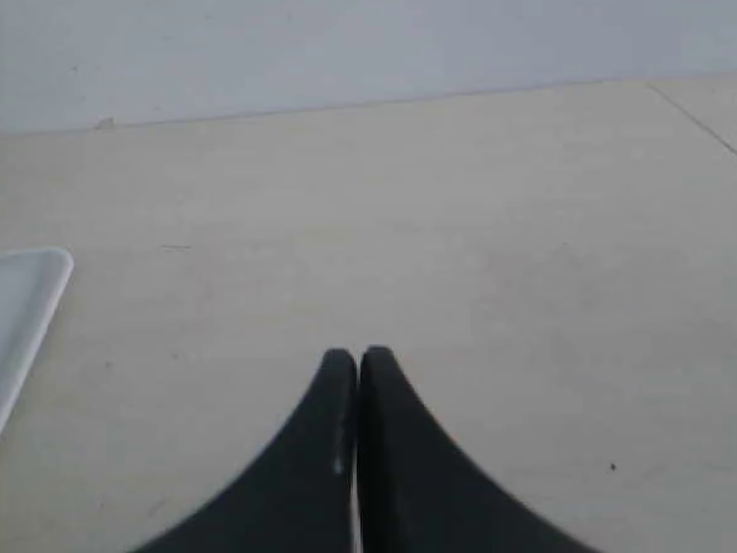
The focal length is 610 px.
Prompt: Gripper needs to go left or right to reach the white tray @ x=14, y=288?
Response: left

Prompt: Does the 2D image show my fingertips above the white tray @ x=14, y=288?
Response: no

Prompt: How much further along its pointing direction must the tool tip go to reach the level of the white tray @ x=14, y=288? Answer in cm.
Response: 29.8 centimetres

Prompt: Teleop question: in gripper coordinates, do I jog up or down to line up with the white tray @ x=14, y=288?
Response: down

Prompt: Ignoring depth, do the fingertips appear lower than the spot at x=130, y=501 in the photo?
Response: no

